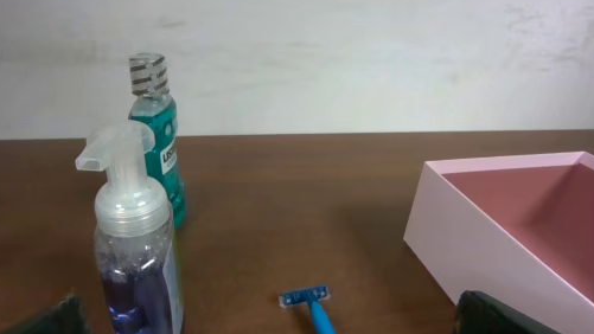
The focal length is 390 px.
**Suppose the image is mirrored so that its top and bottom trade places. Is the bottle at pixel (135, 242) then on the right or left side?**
left

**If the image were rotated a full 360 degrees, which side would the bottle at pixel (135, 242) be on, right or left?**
left

